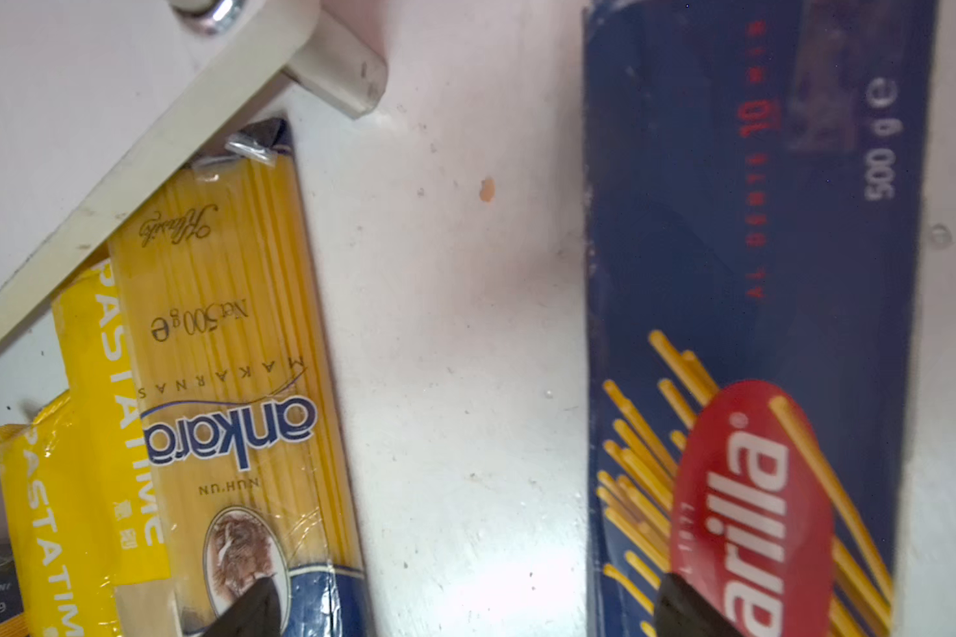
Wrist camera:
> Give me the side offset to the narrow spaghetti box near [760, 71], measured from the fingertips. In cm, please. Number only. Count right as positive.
+7.1
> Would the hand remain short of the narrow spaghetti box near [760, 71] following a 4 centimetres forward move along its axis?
yes
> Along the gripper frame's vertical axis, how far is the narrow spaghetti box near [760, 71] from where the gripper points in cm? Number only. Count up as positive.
+9.6
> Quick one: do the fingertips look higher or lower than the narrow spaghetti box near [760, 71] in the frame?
lower
